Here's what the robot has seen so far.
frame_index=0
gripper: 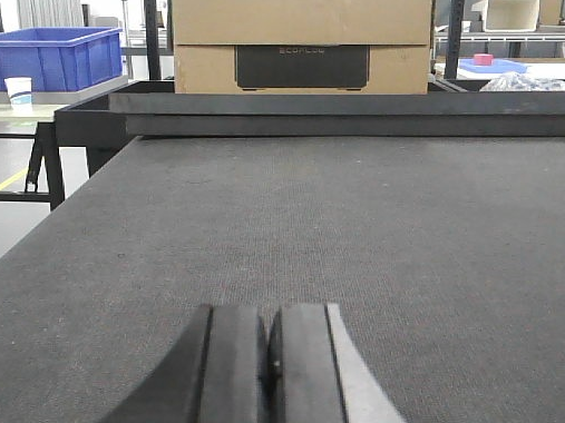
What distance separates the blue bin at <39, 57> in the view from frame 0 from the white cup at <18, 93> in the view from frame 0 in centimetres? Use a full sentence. The distance of the blue bin at <39, 57> in the view from frame 0 from the white cup at <18, 93> in the view from frame 0 is about 13.2 centimetres.
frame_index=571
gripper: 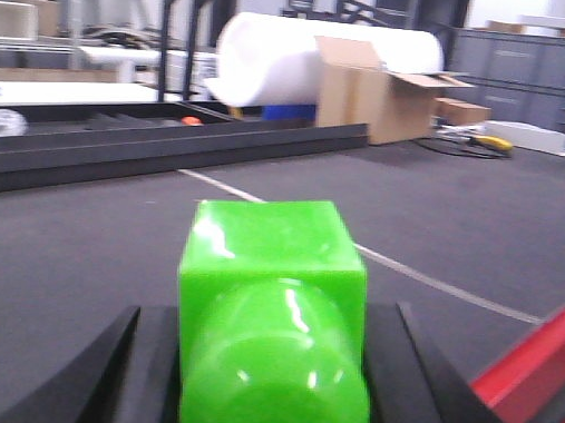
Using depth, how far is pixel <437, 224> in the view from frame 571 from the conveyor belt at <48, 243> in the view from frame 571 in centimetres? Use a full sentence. In the real scene, pixel <437, 224> in the view from frame 571 and the conveyor belt at <48, 243> in the view from frame 571 are separated by 71.1 centimetres, point to point.
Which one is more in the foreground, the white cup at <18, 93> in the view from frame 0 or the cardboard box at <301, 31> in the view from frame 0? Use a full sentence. Looking at the white cup at <18, 93> in the view from frame 0 and the cardboard box at <301, 31> in the view from frame 0, the camera sits closer to the cardboard box.
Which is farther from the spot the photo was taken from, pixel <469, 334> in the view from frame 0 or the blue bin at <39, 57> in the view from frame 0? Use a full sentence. In terms of distance to the camera, between pixel <469, 334> in the view from frame 0 and the blue bin at <39, 57> in the view from frame 0 the larger belongs to the blue bin at <39, 57> in the view from frame 0.
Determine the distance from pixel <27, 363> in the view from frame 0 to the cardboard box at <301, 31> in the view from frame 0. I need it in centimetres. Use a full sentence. The cardboard box at <301, 31> in the view from frame 0 lies at a distance from pixel <27, 363> in the view from frame 0 of about 74.7 centimetres.
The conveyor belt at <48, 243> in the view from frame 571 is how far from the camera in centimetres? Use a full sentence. Judging by eye, the conveyor belt at <48, 243> in the view from frame 571 is 83.4 centimetres from the camera.
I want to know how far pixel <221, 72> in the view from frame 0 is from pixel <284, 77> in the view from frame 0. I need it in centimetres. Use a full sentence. distance from pixel <221, 72> in the view from frame 0 to pixel <284, 77> in the view from frame 0 is roughly 11.8 centimetres
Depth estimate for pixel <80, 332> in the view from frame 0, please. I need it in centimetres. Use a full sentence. Measured from the camera, pixel <80, 332> in the view from frame 0 is 40.7 centimetres away.
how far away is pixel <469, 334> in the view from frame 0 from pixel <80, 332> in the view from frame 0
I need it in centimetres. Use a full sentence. Between pixel <80, 332> in the view from frame 0 and pixel <469, 334> in the view from frame 0, the distance is 28.0 centimetres.
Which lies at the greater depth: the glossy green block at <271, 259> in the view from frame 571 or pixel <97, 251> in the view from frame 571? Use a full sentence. Depth comparison of the glossy green block at <271, 259> in the view from frame 571 and pixel <97, 251> in the view from frame 571: the farther is pixel <97, 251> in the view from frame 571.
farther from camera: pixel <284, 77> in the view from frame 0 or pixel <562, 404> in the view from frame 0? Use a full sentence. When pixel <284, 77> in the view from frame 0 and pixel <562, 404> in the view from frame 0 are compared by camera distance, the farther is pixel <284, 77> in the view from frame 0.
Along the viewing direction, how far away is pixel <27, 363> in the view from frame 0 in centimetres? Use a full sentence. Pixel <27, 363> in the view from frame 0 is at a depth of 37.3 centimetres.
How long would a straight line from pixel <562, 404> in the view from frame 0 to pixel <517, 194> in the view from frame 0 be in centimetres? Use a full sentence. As the crow flies, pixel <562, 404> in the view from frame 0 to pixel <517, 194> in the view from frame 0 is 40.0 centimetres.
